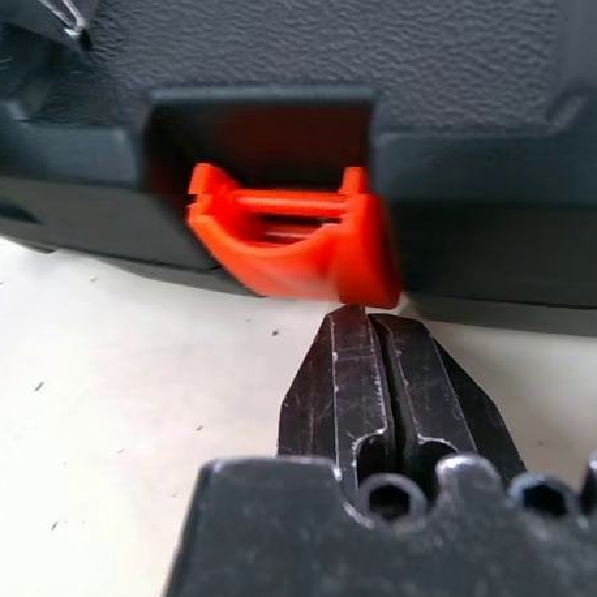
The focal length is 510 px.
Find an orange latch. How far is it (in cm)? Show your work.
Location: (300, 244)
Edge pixels: (194, 232), (383, 237)
Size in the image = √((383 − 194)² + (237 − 232)²) = 189 px
Real size ≈ 2.7 cm
Depth = focal length × real size / size in the image = 510 × 2.7 / 189 = 7.3 cm
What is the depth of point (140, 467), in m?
0.111
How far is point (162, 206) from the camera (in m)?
0.071
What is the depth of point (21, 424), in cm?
12.2
